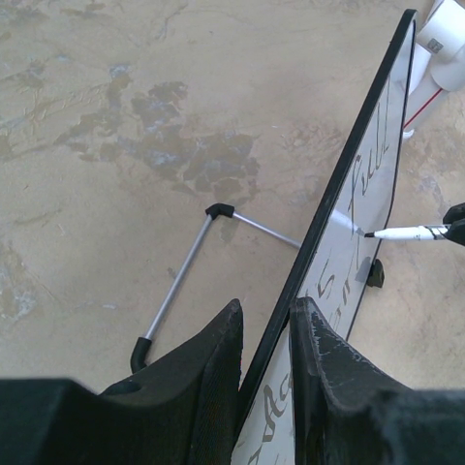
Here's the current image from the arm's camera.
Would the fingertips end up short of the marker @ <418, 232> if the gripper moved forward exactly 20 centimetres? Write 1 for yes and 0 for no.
0
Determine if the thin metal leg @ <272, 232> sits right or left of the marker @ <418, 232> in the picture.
left
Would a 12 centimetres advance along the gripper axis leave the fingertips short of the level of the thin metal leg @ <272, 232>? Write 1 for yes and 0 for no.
1
